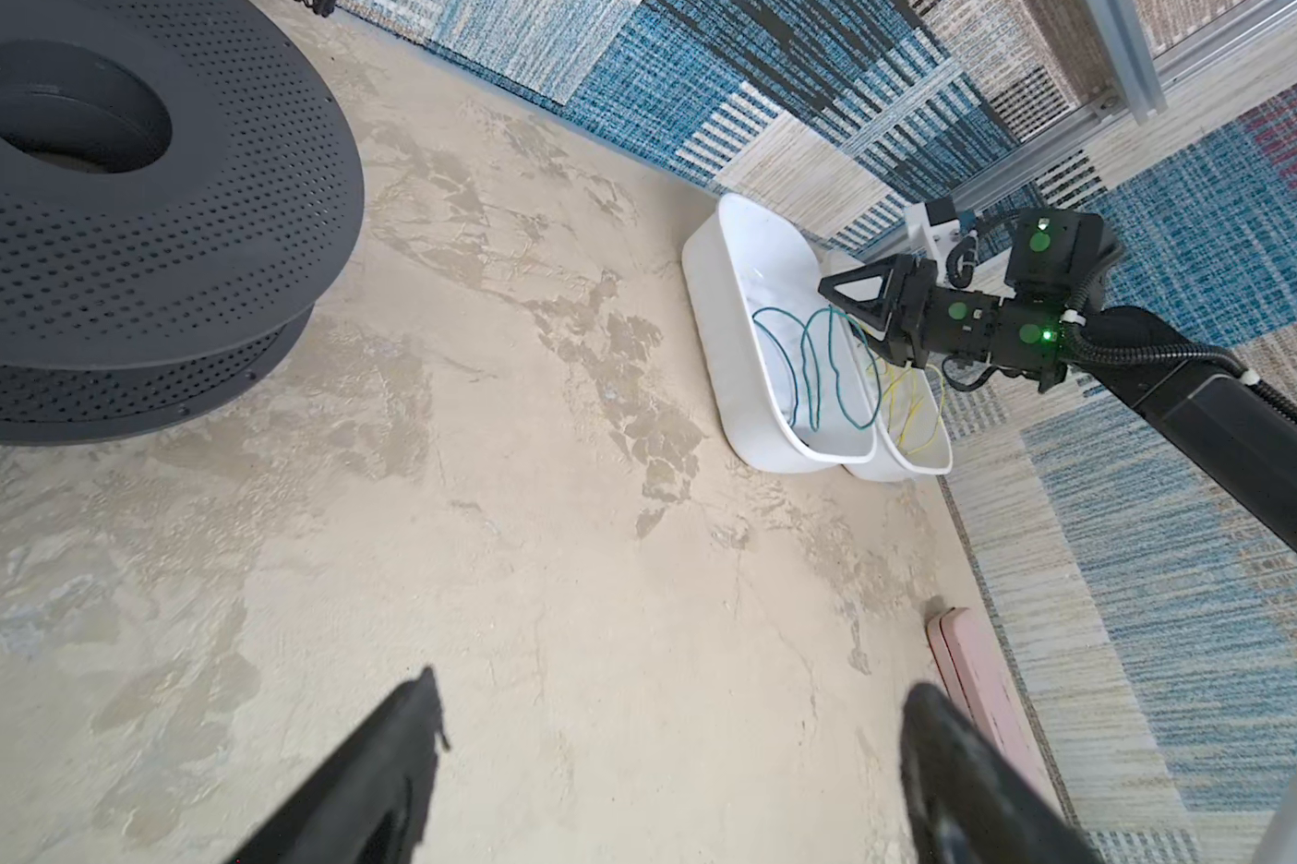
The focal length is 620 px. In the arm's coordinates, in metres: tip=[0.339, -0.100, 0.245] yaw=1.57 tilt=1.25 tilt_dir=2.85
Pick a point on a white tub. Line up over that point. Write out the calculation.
White tub: at (726, 284)
Spot straight below the gripper: (249, 827)
Gap right in the picture ≈ 0.207 m
Gap up in the picture ≈ 0.348 m
Picture right, in the arm's axes = (cos(yaw), sin(yaw)) = (cos(1.57), sin(1.57)) = (0.001, 1.000)
Picture up, in the arm's axes = (-sin(yaw), cos(yaw)) = (-1.000, 0.001)
Move = gap right * picture right + gap up * picture up = 0.207 * (0.001, 1.000) + 0.348 * (-1.000, 0.001) = (-0.348, 0.207) m
Goal = tip + move = (0.339, -0.100) + (-0.348, 0.207) = (-0.009, 0.107) m
Distance to move = sqrt((-0.348)^2 + 0.207^2) = 0.405 m
Lined up to begin with (within 0.02 m)? 0.405 >= 0.02, so no
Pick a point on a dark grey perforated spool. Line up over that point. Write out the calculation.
Dark grey perforated spool: at (105, 211)
Spot straight below the gripper: (249, 827)
Gap right in the picture ≈ -0.125 m
Gap up in the picture ≈ 0.161 m
Picture right, in the arm's axes = (cos(yaw), sin(yaw)) = (cos(1.57), sin(1.57)) = (0.001, 1.000)
Picture up, in the arm's axes = (-sin(yaw), cos(yaw)) = (-1.000, 0.001)
Move = gap right * picture right + gap up * picture up = -0.125 * (0.001, 1.000) + 0.161 * (-1.000, 0.001) = (-0.161, -0.125) m
Goal = tip + move = (0.339, -0.100) + (-0.161, -0.125) = (0.178, -0.225) m
Distance to move = sqrt((-0.161)^2 + (-0.125)^2) = 0.204 m
Lined up to begin with (within 0.02 m)? 0.204 >= 0.02, so no
